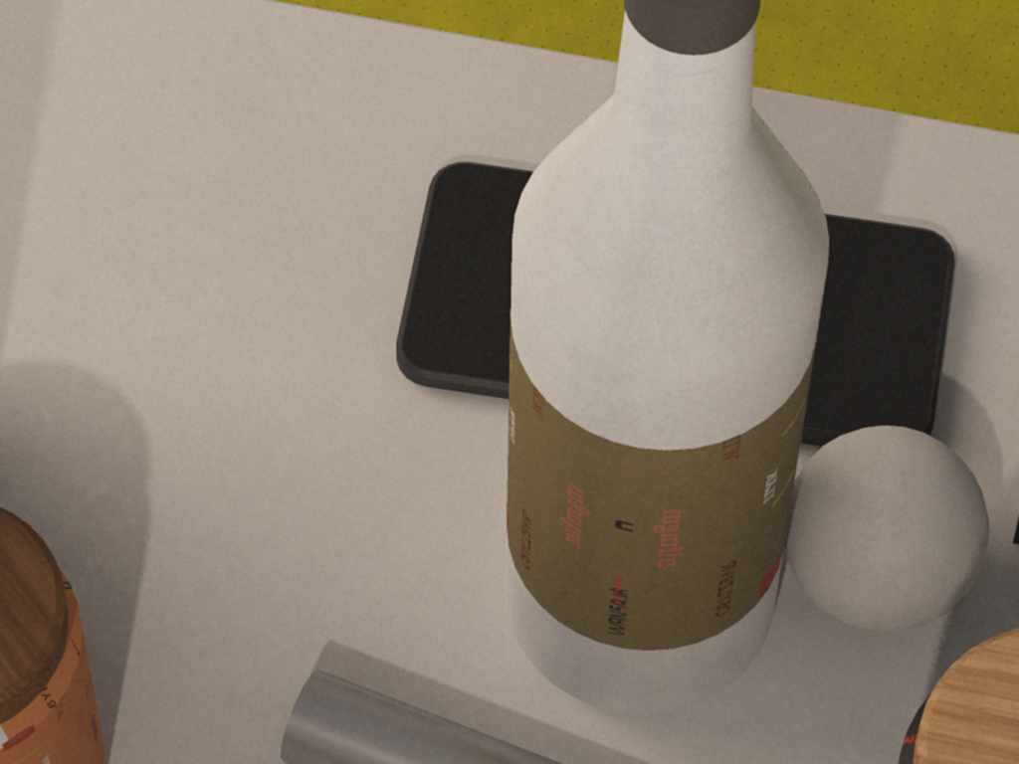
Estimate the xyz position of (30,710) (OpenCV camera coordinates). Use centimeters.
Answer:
(-12.1, 8.3, 98.0)

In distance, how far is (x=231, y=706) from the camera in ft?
3.524

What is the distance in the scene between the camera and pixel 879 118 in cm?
117.5

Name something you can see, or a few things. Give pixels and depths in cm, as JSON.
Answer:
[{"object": "bottle", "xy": [659, 371], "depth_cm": 91.3}]

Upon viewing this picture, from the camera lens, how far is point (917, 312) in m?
1.131

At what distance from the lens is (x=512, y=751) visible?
3.418ft

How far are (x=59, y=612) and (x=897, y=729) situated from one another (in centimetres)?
24.3

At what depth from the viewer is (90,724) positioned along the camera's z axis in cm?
102.3

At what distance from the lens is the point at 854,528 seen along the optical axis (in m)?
1.046

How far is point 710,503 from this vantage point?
3.190 feet

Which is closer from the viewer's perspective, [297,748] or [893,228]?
[297,748]

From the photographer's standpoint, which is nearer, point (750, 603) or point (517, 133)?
point (750, 603)

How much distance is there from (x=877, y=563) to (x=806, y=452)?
0.078m

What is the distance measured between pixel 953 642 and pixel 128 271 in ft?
0.871

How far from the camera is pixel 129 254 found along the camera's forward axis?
114.8 cm

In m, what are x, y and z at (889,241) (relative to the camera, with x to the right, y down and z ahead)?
(0.112, -0.041, 1.143)

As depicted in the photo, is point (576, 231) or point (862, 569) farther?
point (862, 569)

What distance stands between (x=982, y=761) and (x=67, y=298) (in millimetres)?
344
